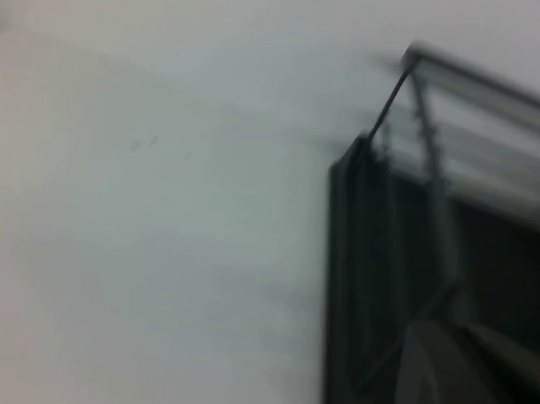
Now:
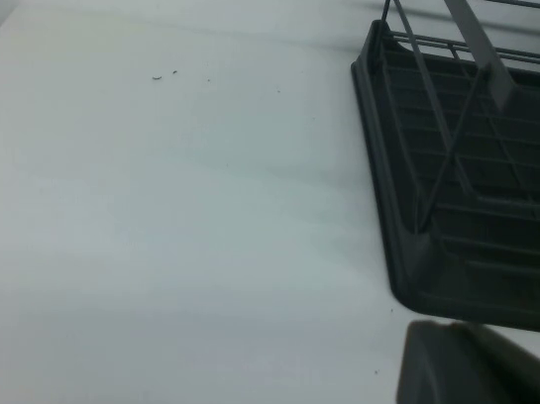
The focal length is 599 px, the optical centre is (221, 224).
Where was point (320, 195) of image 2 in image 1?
[272, 312]
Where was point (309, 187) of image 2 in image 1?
[263, 300]
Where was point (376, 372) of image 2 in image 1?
out of view
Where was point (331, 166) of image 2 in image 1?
[290, 277]
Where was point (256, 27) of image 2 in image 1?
[249, 97]
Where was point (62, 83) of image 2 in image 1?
[35, 131]
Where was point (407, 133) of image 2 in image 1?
[371, 260]
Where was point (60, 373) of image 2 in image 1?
out of view
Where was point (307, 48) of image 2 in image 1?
[296, 127]
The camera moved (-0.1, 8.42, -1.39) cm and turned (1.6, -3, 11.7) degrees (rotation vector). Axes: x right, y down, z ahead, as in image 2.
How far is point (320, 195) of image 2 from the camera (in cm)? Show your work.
Match in image 1: (272, 312)
Lens distortion: small
Corrected for the turn = (272, 312) rotated by (-1.6, 3, -11.7) degrees = (323, 314)
Disparity in y = 314 - 195 = 119 px
Pixels from centre = 314 - 224 = 90 px
Depth = (focal length * move down - pixels from centre * move ahead) / disparity = (599 * 8.42 - 90 * (-1.39)) / 119 = (5043.58 - (-125.1)) / 119 = 5168.68 / 119 = 43.4 cm
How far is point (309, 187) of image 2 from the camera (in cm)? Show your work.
Match in image 1: (263, 300)
Lens distortion: small
Corrected for the turn = (263, 300) rotated by (-1.6, 3, -11.7) degrees = (311, 304)
Disparity in y = 304 - 187 = 117 px
Pixels from centre = 304 - 224 = 80 px
Depth = (focal length * move down - pixels from centre * move ahead) / disparity = (599 * 8.42 - 80 * (-1.39)) / 117 = (5043.58 - (-111.2)) / 117 = 5154.78 / 117 = 44.1 cm
